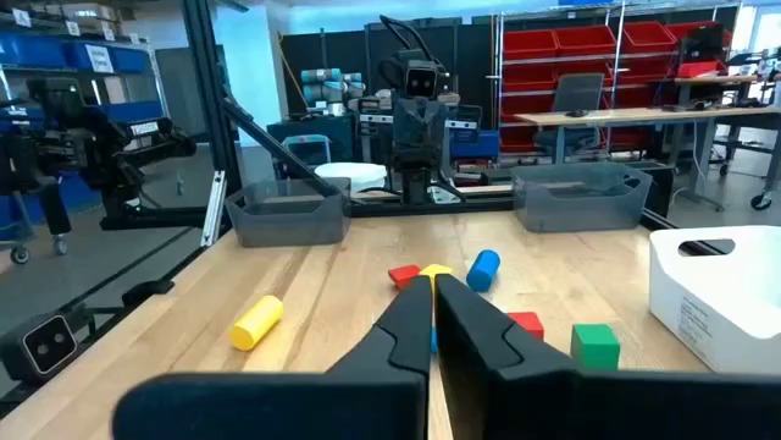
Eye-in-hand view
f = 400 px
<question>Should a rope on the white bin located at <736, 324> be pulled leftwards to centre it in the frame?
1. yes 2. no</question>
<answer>1. yes</answer>
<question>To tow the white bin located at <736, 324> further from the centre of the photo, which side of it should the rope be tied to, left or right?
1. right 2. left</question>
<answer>1. right</answer>
